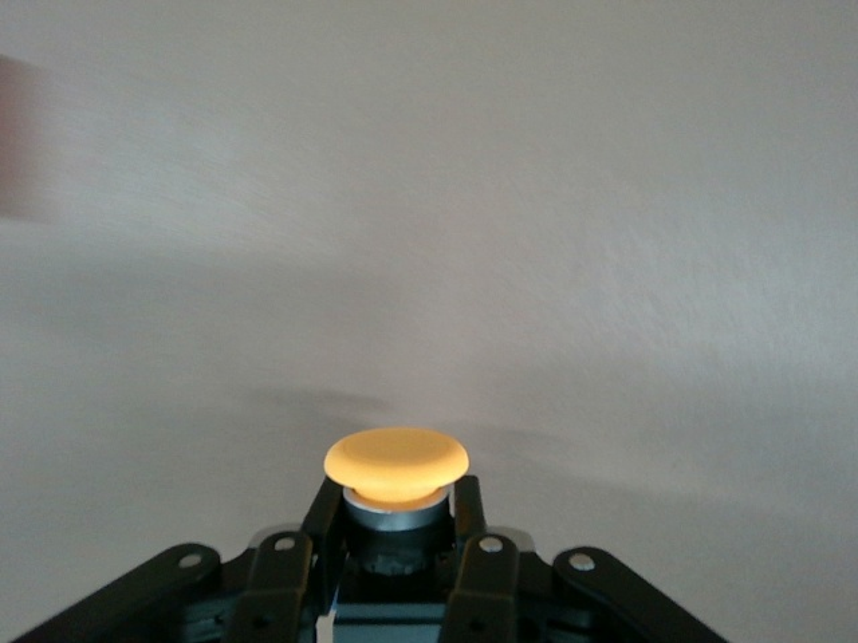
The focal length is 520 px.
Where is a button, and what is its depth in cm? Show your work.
Location: (394, 468)
Edge pixels: (325, 468), (467, 468)
Size in pixels = 467 - 325 = 142 px
True size ≈ 3.8 cm
Depth = focal length * true size / size in pixels = 520 * 3.8 / 142 = 13.9 cm
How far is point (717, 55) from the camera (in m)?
0.191
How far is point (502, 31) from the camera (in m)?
0.192
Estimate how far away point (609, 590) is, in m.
0.100
